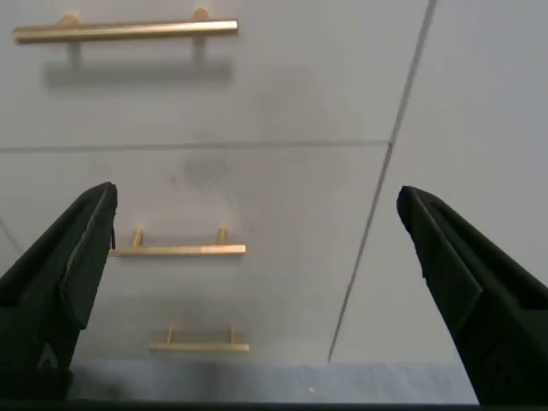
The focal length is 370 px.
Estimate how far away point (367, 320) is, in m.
0.62
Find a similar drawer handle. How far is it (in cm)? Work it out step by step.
Pixel: (67, 32)
Edge pixels: (14, 30), (236, 21)
Size in pixels = √((236 - 14)² + (30 - 21)²) = 222 px
Physical size ≈ 14.9 cm
Depth = focal length × physical size / size in pixels = 370 × 14.9 / 222 = 24.8 cm
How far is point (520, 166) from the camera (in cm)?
38.7
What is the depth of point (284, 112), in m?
0.33
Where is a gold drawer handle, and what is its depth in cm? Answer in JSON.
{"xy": [219, 249], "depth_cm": 42.0}
